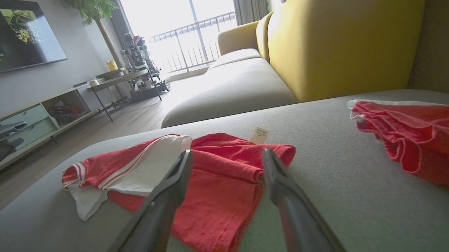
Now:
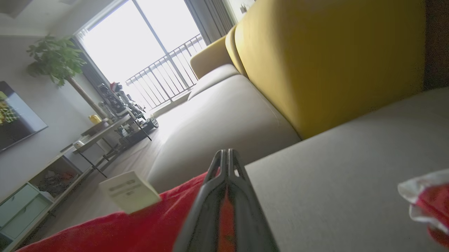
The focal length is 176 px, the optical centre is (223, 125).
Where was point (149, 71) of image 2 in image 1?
[175, 35]
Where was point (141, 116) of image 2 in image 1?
[157, 75]
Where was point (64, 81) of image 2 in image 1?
[92, 20]
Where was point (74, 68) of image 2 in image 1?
[105, 9]
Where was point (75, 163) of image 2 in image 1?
[86, 101]
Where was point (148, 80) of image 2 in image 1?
[171, 44]
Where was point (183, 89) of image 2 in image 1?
[202, 62]
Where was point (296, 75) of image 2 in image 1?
[315, 52]
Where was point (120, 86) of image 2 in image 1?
[143, 41]
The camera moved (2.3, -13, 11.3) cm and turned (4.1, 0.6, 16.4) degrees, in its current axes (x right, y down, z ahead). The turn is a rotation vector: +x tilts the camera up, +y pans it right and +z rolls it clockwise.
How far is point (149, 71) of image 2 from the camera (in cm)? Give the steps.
In image 1: (175, 35)
Lens distortion: small
Without the rotation = (175, 35) rotated by (-4.1, -0.6, -16.4) degrees = (153, 67)
Parallax in x = 153 - 149 = 4 px, too small to triangulate
Estimated depth ≈ 375.8 cm
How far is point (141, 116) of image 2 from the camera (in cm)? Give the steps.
In image 1: (157, 75)
Lens distortion: small
Without the rotation = (157, 75) rotated by (-4.1, -0.6, -16.4) degrees = (146, 109)
Parallax in y = 109 - 116 = -7 px, too small to triangulate
Estimated depth ≈ 299.3 cm
